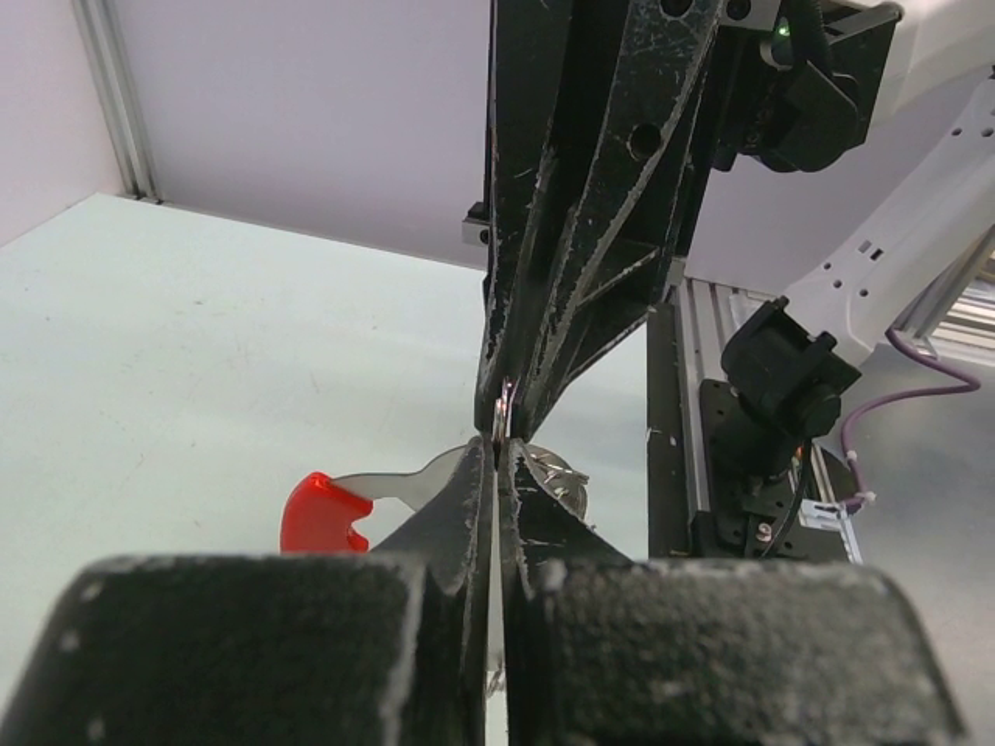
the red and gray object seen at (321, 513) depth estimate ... 170 millimeters
